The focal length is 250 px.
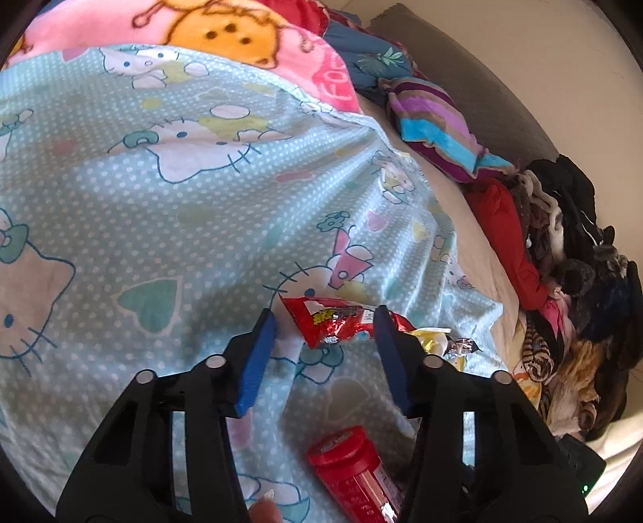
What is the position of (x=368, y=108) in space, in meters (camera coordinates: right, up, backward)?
(0.114, 0.361, -0.517)

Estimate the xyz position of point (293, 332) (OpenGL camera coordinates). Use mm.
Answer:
(-13, -36, -114)

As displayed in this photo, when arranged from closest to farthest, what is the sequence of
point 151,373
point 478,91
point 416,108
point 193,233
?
1. point 151,373
2. point 193,233
3. point 416,108
4. point 478,91

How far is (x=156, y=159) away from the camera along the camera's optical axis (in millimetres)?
115

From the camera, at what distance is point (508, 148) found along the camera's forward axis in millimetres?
969

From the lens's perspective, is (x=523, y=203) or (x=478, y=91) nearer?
(x=523, y=203)

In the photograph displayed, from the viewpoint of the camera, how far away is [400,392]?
7.0cm

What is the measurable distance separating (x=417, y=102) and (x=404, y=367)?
1.892 ft

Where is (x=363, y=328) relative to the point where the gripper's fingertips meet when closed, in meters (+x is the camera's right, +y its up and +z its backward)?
(0.023, -0.005, -0.001)

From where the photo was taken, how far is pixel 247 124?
183mm

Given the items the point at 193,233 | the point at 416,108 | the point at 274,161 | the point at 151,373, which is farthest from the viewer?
the point at 416,108

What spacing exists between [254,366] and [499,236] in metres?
0.782

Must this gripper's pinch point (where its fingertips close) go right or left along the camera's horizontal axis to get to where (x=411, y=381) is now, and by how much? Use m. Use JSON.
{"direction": "right", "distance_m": 0.029}

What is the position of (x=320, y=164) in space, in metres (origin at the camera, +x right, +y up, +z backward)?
(-0.001, 0.079, -0.204)

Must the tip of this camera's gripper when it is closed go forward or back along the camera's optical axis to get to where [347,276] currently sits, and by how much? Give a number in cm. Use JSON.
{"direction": "forward", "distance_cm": 4.2}

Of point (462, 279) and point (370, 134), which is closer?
point (462, 279)

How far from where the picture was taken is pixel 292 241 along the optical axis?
15.1 cm

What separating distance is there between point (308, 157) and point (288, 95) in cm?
12.1

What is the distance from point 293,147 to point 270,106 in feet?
0.239

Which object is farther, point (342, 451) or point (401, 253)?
point (401, 253)

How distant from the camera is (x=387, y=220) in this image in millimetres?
239

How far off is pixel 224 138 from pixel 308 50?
0.700 ft

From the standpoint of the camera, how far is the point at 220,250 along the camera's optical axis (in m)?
0.118

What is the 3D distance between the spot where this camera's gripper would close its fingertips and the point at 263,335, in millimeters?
43

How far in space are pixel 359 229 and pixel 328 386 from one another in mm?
127

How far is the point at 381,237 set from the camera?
0.715ft

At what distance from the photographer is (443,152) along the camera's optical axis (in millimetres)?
521
